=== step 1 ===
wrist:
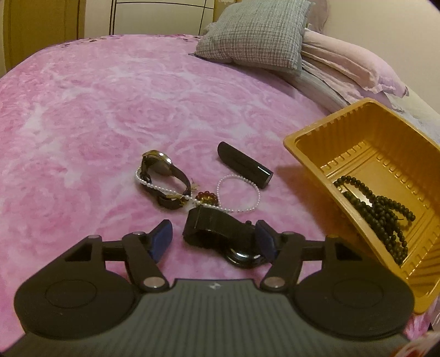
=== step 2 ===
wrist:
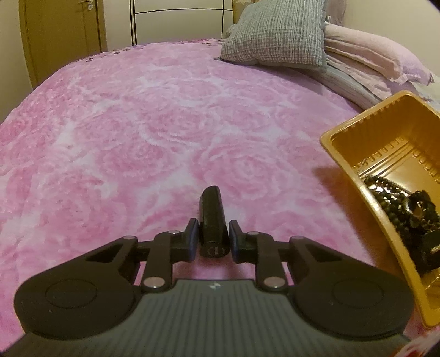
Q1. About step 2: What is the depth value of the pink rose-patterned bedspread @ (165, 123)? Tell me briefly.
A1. Roughly 0.321 m.

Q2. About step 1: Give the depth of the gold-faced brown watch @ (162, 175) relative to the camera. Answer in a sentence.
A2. Its depth is about 0.213 m.

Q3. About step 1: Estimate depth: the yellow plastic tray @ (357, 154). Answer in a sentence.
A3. It's 0.265 m away.

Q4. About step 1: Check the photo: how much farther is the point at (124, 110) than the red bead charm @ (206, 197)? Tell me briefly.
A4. Estimated 0.106 m.

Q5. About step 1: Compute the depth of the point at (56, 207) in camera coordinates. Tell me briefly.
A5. Looks like 0.145 m.

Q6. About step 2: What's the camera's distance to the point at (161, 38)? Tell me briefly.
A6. Looks like 1.598 m.

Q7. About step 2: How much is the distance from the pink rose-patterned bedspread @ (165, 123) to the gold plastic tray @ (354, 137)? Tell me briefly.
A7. Somewhere around 0.289 m.

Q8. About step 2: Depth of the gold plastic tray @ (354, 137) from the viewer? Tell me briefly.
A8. Depth: 0.229 m.

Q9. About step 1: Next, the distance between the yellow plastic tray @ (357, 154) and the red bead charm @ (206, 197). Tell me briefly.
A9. Around 0.249 m.

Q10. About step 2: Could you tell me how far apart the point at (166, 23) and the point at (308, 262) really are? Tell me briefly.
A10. Roughly 2.104 m in a straight line.

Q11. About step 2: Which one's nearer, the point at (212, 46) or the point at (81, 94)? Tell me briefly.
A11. Looks like the point at (81, 94).

